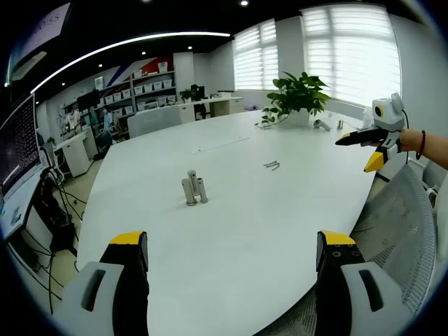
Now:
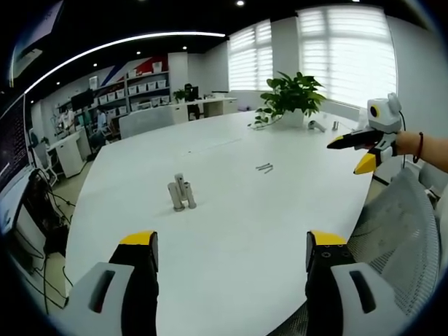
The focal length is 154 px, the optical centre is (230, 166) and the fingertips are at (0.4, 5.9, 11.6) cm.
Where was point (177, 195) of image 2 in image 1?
[190, 191]
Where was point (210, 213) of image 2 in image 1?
[220, 208]
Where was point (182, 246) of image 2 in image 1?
[195, 239]
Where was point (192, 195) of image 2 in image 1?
[204, 191]
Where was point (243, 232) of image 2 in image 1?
[253, 226]
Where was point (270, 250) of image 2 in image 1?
[279, 245]
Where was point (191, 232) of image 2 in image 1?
[204, 225]
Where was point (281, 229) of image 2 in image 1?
[289, 226]
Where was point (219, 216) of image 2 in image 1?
[230, 211]
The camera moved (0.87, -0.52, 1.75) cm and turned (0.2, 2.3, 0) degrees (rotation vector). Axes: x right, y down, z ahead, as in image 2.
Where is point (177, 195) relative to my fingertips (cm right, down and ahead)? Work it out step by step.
Match in image 1: (190, 191)
Lens distortion: small
With the camera's turn undone = (190, 191) rotated by (-0.2, -2.3, 0) degrees = (183, 192)
Parallax in x = 183 - 177 = 6 px, too small to triangulate
Depth ≈ 30.7 cm
Right of the camera ≈ -11.1 cm
Down from the camera ≈ 6.2 cm
From the fingertips = (right, down, depth) - fingertips = (-11.1, 6.2, 30.7) - (0.4, 5.9, 11.6) = (-11.5, 0.3, 19.1) cm
If I closed now, would that point be between the fingertips? no
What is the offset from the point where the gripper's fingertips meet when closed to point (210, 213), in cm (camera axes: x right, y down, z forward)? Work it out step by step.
Match in image 1: (220, 208)
Lens distortion: small
With the camera's turn undone = (220, 208) rotated by (-0.2, -2.3, 0) degrees = (214, 209)
Parallax in x = 214 - 210 = 4 px, too small to triangulate
Depth ≈ 31.2 cm
Right of the camera ≈ -4.2 cm
Down from the camera ≈ 10.0 cm
From the fingertips = (right, down, depth) - fingertips = (-4.2, 10.0, 31.2) - (0.4, 5.9, 11.6) = (-4.6, 4.1, 19.6) cm
If I closed now, would that point be between the fingertips? no
